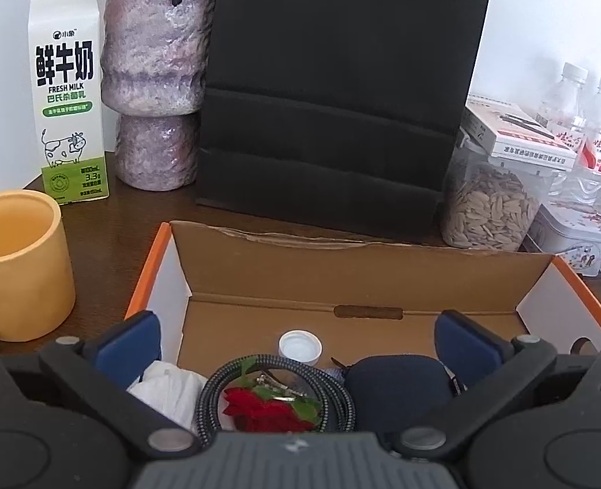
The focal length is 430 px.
How much distance lies between the open cardboard box at x=359, y=272 and the milk carton at x=68, y=93, point to point? I need it in millimetres. Just the number.
321

The yellow mug at x=8, y=267 vs the white bottle cap at x=299, y=347: is the first one nearer the camera? True or false?
True.

Does the open cardboard box at x=359, y=272 fall at a range of less than 200 millimetres from the camera? True or false?
False.

Tell me how far into the scene the spot at pixel x=423, y=280 sits, measured from the camera. I need it in millimetres. Just the number.
340

What depth would a depth sensor at the camera report for the dark blue pouch at x=393, y=391? I need it in millimetres. Just the number.
247

Depth of the black paper bag at x=341, y=64 from the viewer? I need it in millimetres. Just the number.
381

Estimate how far from the lens the milk carton at x=68, y=93 is. I need it in millimetres. Just the number.
359

Find the distance between the spot at pixel x=552, y=138 and the camera. I need it in millimetres. Just the number.
372

